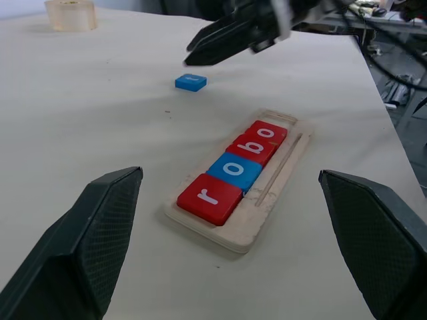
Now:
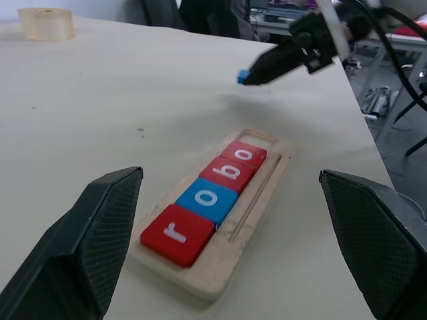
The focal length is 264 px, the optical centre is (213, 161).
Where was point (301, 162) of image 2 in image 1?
[321, 140]
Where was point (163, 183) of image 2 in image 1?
[191, 157]
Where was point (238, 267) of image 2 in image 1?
[264, 227]
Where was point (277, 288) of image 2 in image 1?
[300, 245]
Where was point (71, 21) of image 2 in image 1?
[94, 12]
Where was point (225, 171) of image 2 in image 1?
[249, 146]
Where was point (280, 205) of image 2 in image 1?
[301, 178]
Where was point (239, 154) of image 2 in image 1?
[261, 132]
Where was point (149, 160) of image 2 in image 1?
[176, 139]
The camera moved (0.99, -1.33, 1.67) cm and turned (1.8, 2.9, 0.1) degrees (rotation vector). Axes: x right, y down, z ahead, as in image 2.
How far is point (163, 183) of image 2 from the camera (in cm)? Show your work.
Same point in image 1: (191, 157)
Lens distortion: small
Corrected for the turn = (191, 157) rotated by (-1.8, -2.9, -0.1) degrees = (177, 165)
Disparity in y = 165 - 183 = -18 px
Pixels from centre = 165 - 161 = 4 px
Depth = (focal length * move down - pixels from centre * move ahead) / disparity = (264 * (-1.33) - 4 * 1.67) / (-18) = (-351.12 - 6.68) / (-18) = -357.8 / (-18) = 19.9 cm
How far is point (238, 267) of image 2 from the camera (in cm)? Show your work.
Same point in image 1: (264, 227)
Lens distortion: small
Corrected for the turn = (264, 227) rotated by (-1.8, -2.9, -0.1) degrees = (251, 235)
Disparity in y = 235 - 267 = -32 px
Pixels from centre = 235 - 161 = 74 px
Depth = (focal length * move down - pixels from centre * move ahead) / disparity = (264 * (-1.33) - 74 * 1.67) / (-32) = (-351.12 - 123.58) / (-32) = -474.7 / (-32) = 14.8 cm
